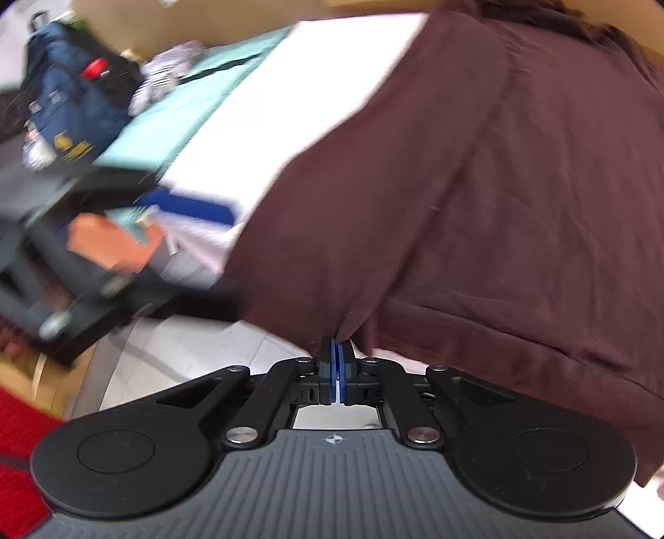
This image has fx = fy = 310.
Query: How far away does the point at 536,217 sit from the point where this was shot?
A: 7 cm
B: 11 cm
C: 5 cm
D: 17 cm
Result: D
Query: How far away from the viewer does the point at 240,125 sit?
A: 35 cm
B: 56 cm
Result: A
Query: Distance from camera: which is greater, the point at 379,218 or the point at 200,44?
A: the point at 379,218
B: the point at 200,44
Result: B
